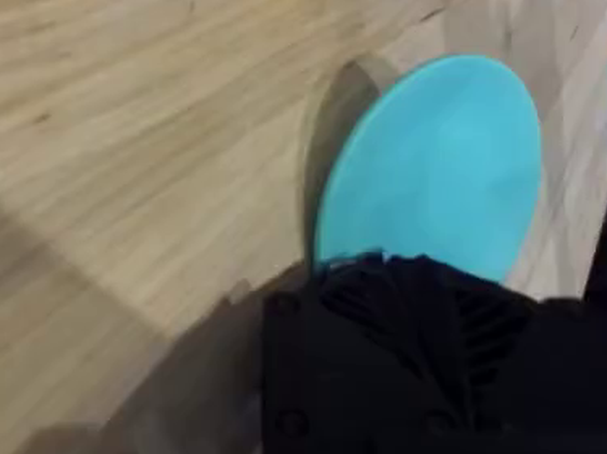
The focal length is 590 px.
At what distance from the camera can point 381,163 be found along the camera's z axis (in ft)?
0.632

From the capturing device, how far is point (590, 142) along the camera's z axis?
0.755 meters

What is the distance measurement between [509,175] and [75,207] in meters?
0.160

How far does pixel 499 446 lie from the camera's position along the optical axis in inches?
4.38

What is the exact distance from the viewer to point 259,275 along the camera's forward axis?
6.65 inches

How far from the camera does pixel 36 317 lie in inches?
4.20

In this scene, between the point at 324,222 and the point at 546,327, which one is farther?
the point at 324,222

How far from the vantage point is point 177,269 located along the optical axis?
13.9 centimetres

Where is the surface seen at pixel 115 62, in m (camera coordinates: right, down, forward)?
(-0.039, -0.034, 0.119)

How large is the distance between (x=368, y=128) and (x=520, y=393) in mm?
89

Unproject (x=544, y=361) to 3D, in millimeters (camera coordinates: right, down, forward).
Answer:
(59, 33, 153)

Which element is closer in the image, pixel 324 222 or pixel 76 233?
pixel 76 233

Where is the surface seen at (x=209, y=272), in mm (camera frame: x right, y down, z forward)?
(-24, 12, 150)

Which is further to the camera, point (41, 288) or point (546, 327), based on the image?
point (546, 327)

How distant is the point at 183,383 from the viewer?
0.472 feet

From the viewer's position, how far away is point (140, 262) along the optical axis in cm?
12.9

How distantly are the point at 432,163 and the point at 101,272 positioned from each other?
0.124m

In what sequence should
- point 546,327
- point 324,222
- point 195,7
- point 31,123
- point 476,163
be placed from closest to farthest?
point 31,123
point 195,7
point 546,327
point 324,222
point 476,163

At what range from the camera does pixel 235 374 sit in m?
0.162

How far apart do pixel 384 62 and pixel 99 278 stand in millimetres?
155

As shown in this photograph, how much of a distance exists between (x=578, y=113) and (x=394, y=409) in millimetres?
618

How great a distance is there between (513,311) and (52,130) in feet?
0.425

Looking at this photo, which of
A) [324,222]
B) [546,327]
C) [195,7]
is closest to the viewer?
[195,7]
